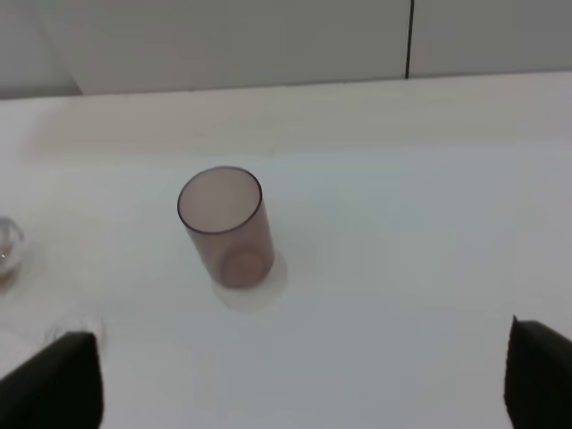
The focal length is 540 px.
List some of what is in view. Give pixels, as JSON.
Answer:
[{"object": "bottle", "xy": [7, 246]}]

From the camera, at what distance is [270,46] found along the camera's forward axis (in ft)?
2.084

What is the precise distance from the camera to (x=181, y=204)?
1.424ft

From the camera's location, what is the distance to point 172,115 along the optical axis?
65.7 cm

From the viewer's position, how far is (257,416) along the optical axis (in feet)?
1.372

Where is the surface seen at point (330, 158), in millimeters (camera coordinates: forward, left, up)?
(580, -50, 64)

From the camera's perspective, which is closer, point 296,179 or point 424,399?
point 424,399

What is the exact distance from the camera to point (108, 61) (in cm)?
66.8

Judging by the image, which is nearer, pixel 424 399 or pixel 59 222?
pixel 424 399

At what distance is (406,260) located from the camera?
0.488 m

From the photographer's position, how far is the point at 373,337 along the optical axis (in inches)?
17.52

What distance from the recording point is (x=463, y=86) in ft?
2.081

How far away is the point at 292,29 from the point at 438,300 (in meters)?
0.345

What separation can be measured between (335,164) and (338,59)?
0.148 m

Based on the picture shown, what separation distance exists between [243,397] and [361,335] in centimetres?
10.8

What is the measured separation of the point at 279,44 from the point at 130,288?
327mm

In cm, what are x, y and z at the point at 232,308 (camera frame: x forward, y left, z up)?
(47.8, 4.6, -8.1)
